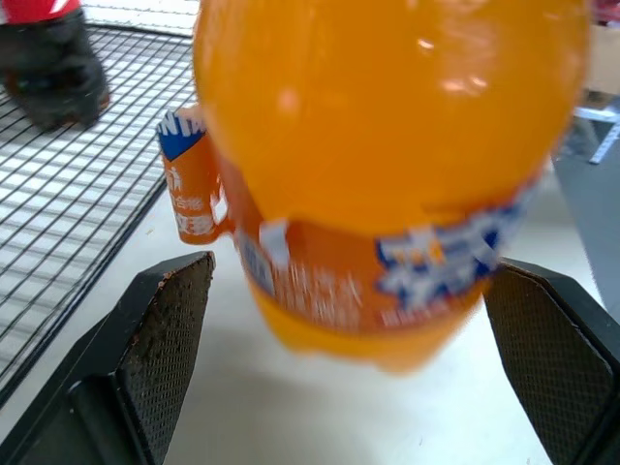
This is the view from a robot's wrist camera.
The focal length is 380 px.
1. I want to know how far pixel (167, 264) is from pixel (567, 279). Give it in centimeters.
8.3 centimetres.
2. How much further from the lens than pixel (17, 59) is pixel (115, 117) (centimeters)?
5.5 centimetres.
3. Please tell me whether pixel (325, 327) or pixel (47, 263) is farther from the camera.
Pixel (47, 263).
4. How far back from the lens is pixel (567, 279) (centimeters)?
7.5 centimetres.
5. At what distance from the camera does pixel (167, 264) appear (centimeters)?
8.4 centimetres.
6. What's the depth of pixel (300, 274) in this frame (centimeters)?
7.8 centimetres.
